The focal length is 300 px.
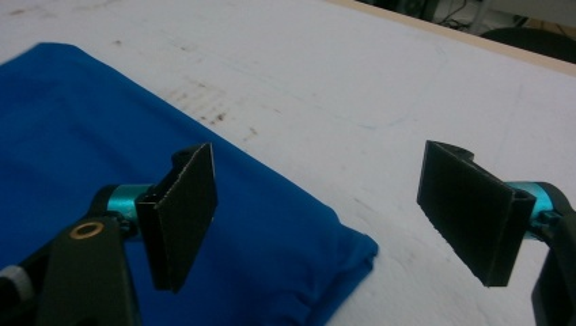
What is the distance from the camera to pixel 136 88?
0.257 metres

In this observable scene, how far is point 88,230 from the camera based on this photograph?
2.55 inches

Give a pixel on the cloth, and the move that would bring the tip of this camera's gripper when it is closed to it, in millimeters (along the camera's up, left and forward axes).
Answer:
(102,136), offset (26, 147, 108)

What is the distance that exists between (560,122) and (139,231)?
1.038ft

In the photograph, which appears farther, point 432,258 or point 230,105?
point 230,105

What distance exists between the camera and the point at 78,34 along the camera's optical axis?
0.330 meters

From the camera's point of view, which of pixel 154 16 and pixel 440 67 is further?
pixel 154 16

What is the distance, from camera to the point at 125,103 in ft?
0.806

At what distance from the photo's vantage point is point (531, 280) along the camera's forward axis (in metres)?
0.155

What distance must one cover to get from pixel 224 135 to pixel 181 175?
14.7 cm

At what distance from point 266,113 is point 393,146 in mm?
102

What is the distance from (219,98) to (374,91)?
0.138 metres

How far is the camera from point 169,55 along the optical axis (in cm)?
30.3

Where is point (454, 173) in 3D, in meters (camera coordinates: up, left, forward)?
(-0.003, -0.049, 0.086)

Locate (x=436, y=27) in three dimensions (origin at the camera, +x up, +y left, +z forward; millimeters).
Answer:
(166, -184, 361)

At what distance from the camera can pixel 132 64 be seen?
290 millimetres

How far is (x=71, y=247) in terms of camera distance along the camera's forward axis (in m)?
0.057

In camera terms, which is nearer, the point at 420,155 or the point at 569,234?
the point at 569,234
